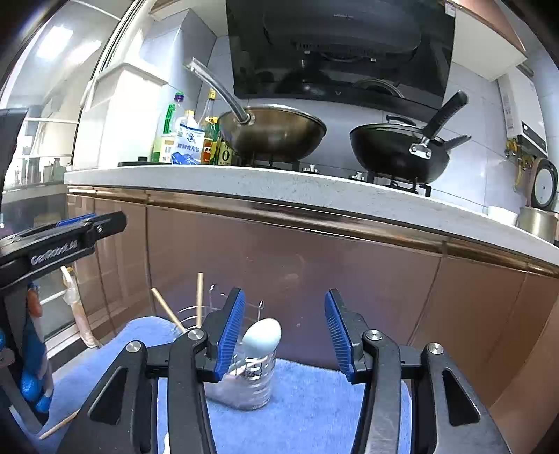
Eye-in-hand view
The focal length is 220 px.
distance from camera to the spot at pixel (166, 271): 39.1 cm
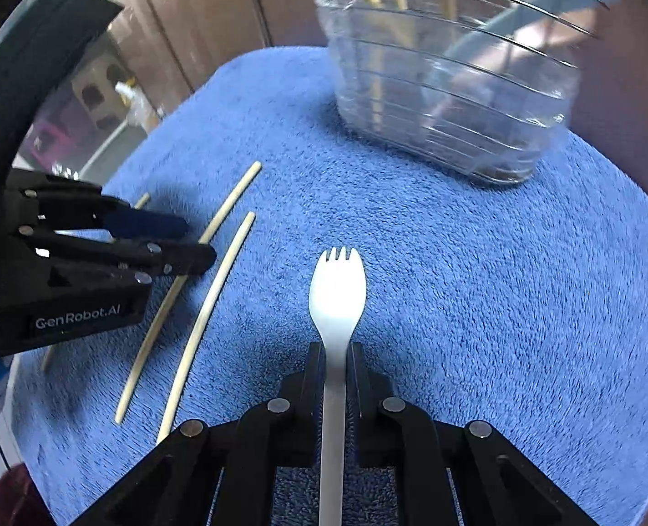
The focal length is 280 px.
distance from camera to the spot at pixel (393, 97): 12.9 cm
